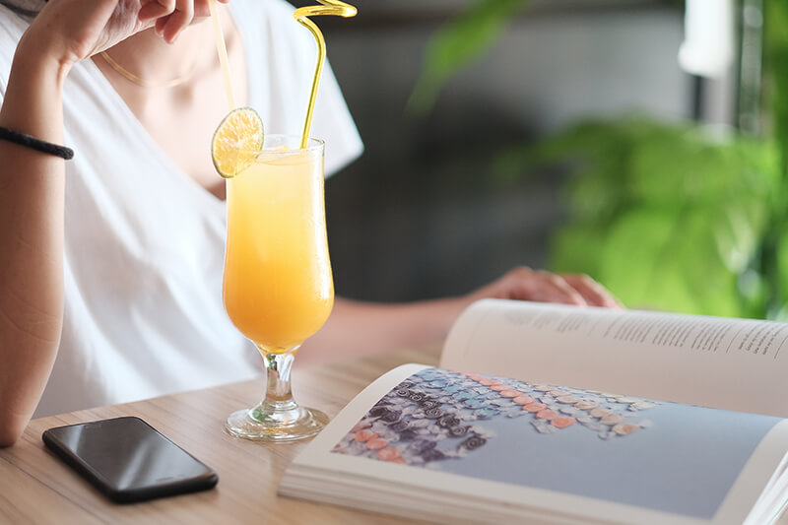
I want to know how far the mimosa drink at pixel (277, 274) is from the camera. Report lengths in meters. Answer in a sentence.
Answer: Looking through the camera, the mimosa drink at pixel (277, 274) is about 0.914 meters away.
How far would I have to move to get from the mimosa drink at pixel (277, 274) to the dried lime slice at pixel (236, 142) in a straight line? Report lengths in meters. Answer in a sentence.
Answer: The mimosa drink at pixel (277, 274) and the dried lime slice at pixel (236, 142) are 0.091 meters apart.
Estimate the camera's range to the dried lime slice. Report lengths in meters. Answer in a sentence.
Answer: The photo places the dried lime slice at a depth of 0.901 meters.
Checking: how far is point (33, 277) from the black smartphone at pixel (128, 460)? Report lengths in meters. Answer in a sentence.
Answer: A string stretched from point (33, 277) to the black smartphone at pixel (128, 460) would measure 0.150 meters.
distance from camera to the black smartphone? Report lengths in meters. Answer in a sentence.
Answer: The camera is separated from the black smartphone by 0.843 meters.
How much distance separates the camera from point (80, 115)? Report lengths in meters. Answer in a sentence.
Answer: From the lens, point (80, 115) is about 1.143 meters away.
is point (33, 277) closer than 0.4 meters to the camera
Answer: no
